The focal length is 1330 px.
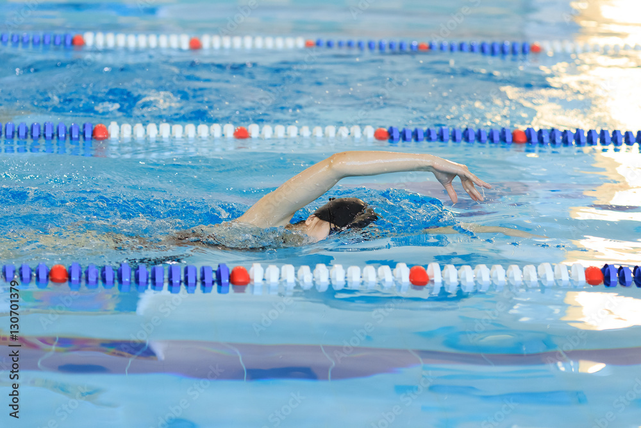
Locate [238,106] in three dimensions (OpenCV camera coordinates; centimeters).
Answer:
(-65, -85, 1058)

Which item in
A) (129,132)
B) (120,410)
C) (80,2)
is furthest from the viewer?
(80,2)

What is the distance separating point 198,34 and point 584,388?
1089 cm

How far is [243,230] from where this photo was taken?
237 inches

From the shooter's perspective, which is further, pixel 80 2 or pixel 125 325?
pixel 80 2

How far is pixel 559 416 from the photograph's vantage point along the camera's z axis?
4.48 meters

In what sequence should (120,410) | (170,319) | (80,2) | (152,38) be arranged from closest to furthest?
(120,410) < (170,319) < (152,38) < (80,2)

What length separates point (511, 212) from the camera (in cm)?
729

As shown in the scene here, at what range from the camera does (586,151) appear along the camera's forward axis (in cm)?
948

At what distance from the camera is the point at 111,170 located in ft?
26.7

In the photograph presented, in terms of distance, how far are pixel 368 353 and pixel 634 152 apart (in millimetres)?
5027

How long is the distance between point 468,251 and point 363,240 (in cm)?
52

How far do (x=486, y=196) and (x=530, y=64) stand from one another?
6.05 meters

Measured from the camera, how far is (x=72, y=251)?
5.93 meters

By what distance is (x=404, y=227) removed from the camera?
681cm

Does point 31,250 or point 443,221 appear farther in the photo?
point 443,221

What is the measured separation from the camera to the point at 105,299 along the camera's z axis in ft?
17.8

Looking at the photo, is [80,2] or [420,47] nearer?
[420,47]

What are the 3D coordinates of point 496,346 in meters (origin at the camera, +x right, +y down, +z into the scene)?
(0.67, 0.50, 5.07)

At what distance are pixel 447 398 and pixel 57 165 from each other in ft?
13.8

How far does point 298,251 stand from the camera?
247 inches

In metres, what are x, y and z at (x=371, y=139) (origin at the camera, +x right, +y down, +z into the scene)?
(0.37, -0.53, 9.60)

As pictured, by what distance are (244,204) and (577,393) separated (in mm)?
3186
